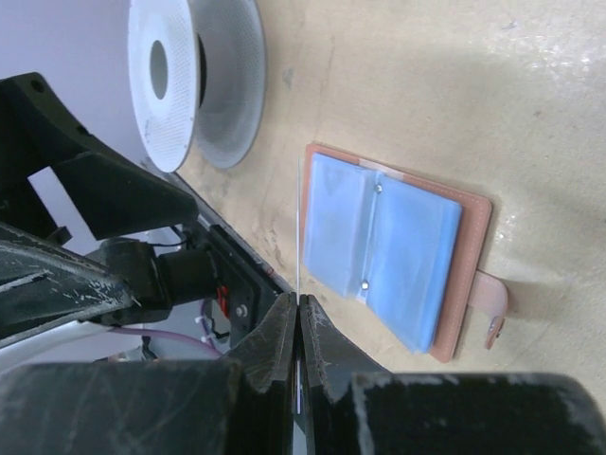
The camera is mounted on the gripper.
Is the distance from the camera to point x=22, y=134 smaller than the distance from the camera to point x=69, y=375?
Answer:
no
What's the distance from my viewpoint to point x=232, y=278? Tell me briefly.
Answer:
462mm from the camera.
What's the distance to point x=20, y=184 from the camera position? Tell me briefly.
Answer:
Estimated at 233mm.
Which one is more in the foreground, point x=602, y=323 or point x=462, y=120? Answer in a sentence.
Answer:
Point x=602, y=323 is the nearer one.
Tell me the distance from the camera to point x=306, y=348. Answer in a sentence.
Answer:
The camera is 91mm from point x=306, y=348.
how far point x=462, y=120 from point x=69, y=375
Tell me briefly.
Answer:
Around 225mm, point to point.
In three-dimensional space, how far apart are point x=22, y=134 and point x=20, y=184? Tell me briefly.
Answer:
~29mm
